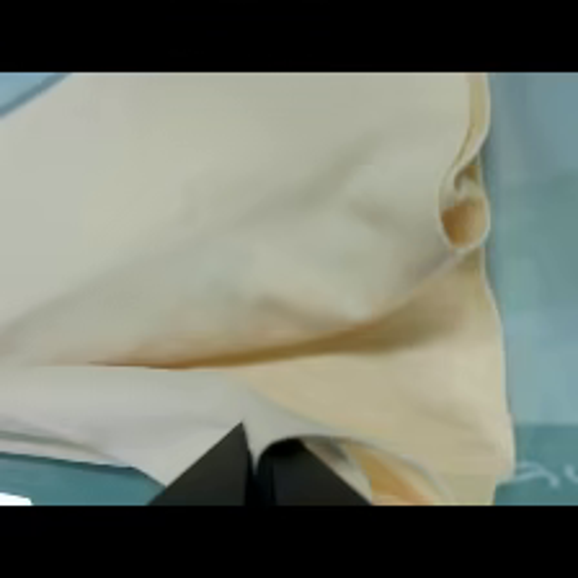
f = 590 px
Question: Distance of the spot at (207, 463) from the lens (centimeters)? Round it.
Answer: 16

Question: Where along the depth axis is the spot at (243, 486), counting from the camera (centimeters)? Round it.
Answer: 14

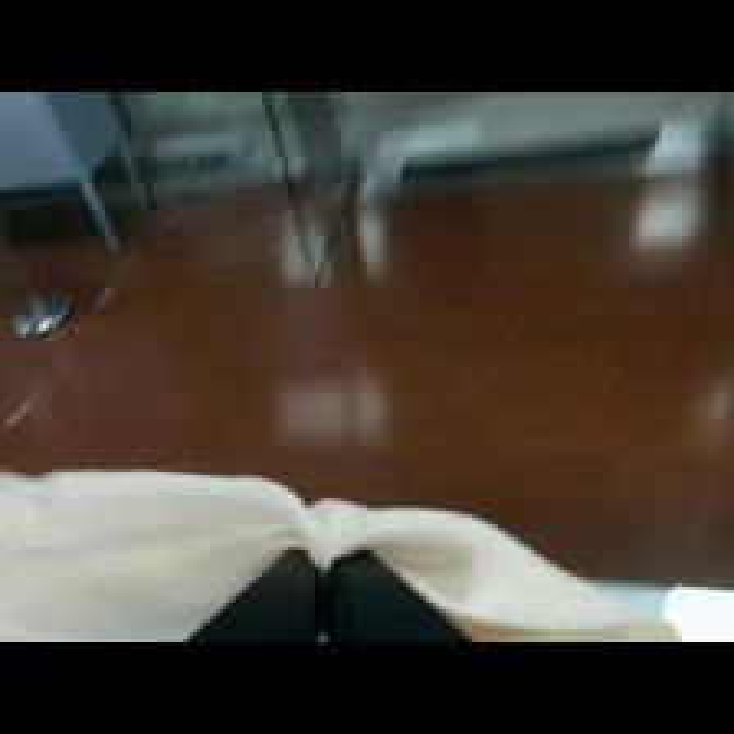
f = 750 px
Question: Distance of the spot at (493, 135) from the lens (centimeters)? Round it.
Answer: 126

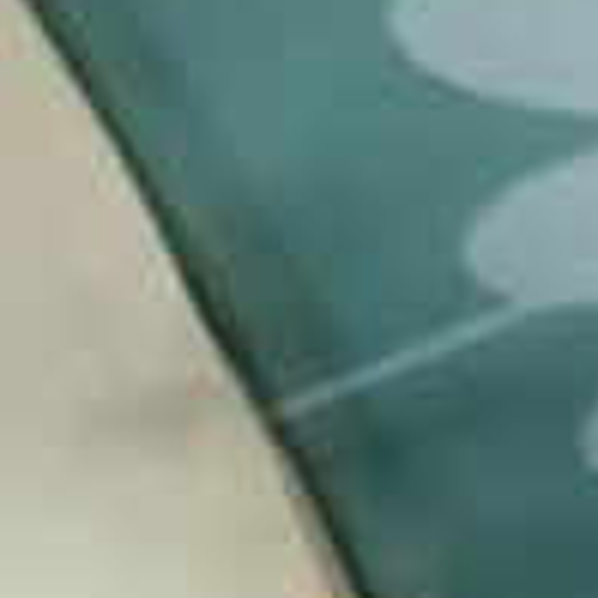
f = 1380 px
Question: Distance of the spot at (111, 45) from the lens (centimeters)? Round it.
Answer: 16

